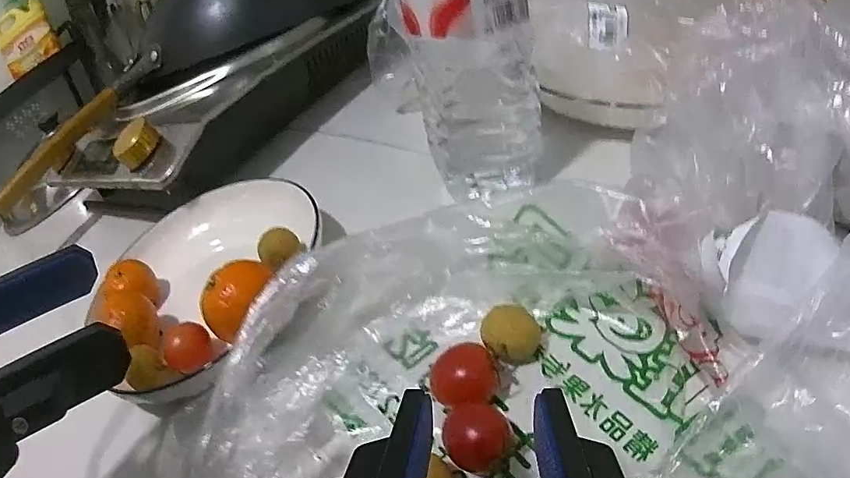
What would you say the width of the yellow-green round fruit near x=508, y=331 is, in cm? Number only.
2.7

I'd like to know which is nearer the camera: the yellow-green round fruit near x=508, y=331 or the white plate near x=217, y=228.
yellow-green round fruit

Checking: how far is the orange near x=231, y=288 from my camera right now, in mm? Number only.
210

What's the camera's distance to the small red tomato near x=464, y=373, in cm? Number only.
18.5

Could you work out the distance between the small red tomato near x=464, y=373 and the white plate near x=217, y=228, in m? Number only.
0.231

